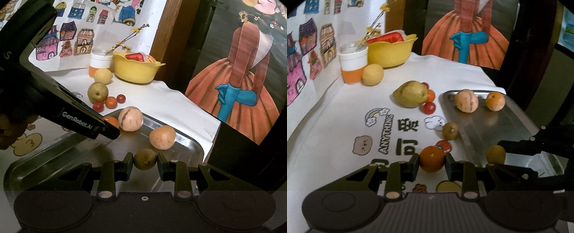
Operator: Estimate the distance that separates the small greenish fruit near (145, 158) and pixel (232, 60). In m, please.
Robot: 0.740 metres
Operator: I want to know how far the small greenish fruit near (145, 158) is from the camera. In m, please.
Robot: 0.132 metres
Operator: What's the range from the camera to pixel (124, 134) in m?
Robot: 0.249 metres
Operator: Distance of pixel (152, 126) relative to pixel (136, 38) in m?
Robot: 0.501 metres
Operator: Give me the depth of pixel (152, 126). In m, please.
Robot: 0.291 metres
